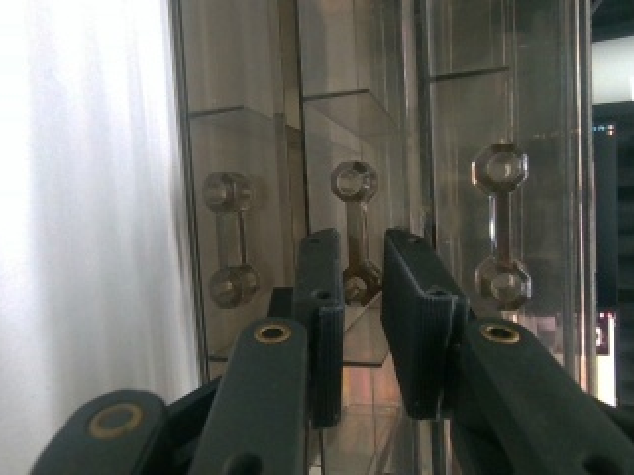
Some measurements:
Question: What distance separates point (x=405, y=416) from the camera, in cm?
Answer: From the lens, point (x=405, y=416) is about 9.4 centimeters away.

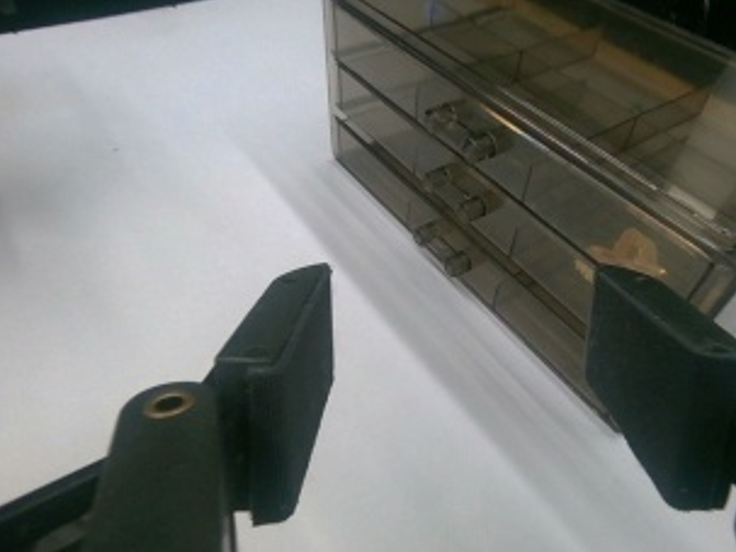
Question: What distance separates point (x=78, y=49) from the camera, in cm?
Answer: From the lens, point (x=78, y=49) is about 44.0 centimeters away.

